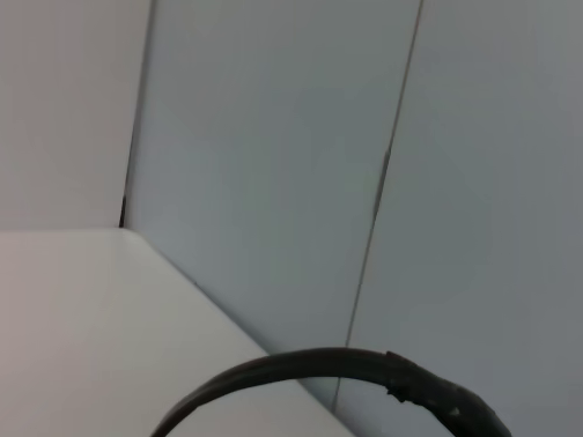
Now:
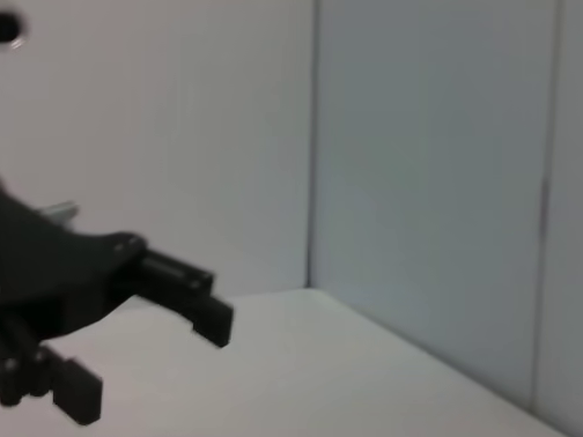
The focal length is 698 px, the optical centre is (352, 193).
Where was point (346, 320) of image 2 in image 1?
[155, 274]
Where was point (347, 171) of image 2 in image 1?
[179, 103]
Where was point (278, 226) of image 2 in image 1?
[91, 153]
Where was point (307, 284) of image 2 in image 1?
[120, 224]
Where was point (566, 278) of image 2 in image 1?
[391, 269]
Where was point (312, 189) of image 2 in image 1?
[139, 116]
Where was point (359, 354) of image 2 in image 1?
[157, 319]
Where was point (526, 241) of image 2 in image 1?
[357, 220]
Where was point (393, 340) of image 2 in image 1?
[204, 304]
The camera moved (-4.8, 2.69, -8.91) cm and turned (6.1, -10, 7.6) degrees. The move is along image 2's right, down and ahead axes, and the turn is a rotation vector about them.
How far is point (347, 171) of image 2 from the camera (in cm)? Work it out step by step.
In image 1: (179, 103)
Lens distortion: small
Corrected for the turn = (179, 103) rotated by (-6.1, 10, -7.6) degrees = (300, 194)
Disparity in x = 300 - 347 = -47 px
Pixels from centre = 300 - 352 = -52 px
Depth = (focal length * move right - pixels from centre * move ahead) / disparity = (698 * (-4.8) - (-52) * (-8.91)) / (-47) = (-3350.4 - 463.32) / (-47) = -3813.72 / (-47) = 81.1 cm
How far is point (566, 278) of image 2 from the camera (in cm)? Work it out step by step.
In image 1: (391, 269)
Lens distortion: small
Corrected for the turn = (391, 269) rotated by (-6.1, 10, -7.6) degrees = (533, 334)
Disparity in y = 334 - 278 = 56 px
Pixels from centre = 334 - 193 = 141 px
Depth = (focal length * move down - pixels from centre * move ahead) / disparity = (698 * 2.69 - 141 * (-8.91)) / 56 = (1877.62 - (-1256.31)) / 56 = 3133.93 / 56 = 56.0 cm
